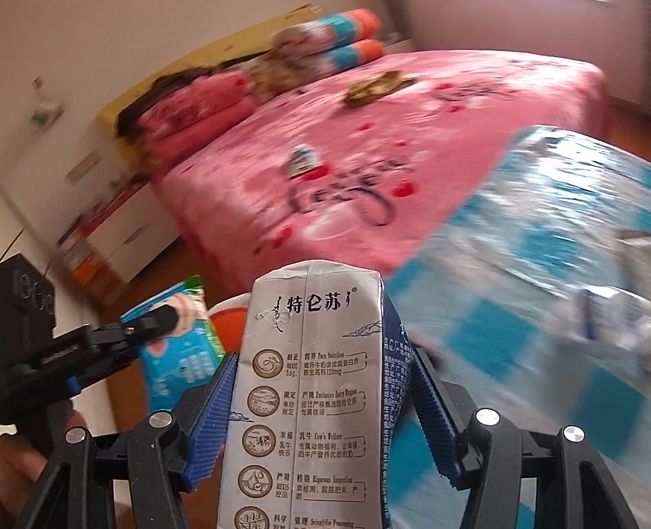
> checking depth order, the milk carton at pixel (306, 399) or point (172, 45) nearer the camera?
That would be the milk carton at pixel (306, 399).
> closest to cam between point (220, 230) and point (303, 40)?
The nearer one is point (220, 230).
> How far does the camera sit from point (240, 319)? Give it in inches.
The depth is 17.7 in.
